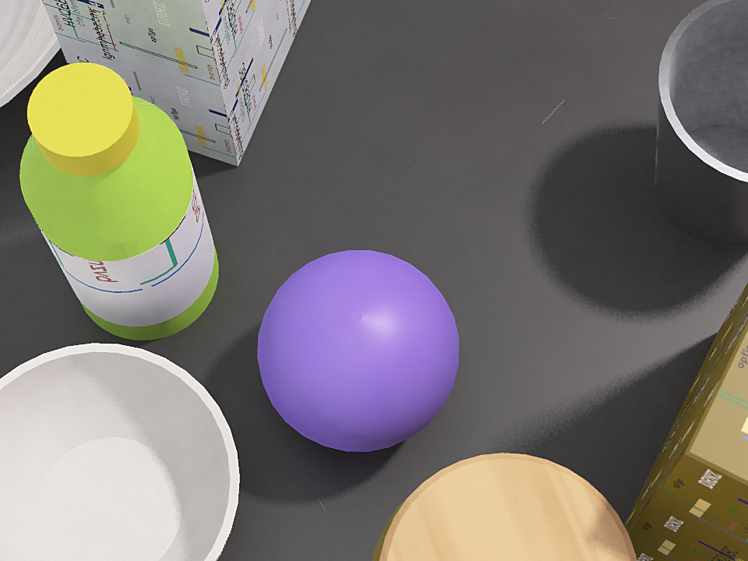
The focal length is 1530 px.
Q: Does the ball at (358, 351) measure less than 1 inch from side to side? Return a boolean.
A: False
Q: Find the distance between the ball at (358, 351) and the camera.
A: 18.6 inches
